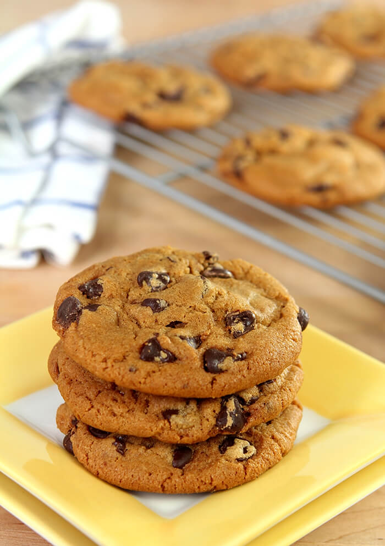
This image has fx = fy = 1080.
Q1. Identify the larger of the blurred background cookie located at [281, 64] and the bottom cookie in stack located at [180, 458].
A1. The blurred background cookie.

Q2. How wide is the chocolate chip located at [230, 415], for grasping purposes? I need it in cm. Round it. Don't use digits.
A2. One centimetre.

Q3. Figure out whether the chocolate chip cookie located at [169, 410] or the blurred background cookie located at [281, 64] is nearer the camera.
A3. The chocolate chip cookie.

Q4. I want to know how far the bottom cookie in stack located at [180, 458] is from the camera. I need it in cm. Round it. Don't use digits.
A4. Thirty-five centimetres.

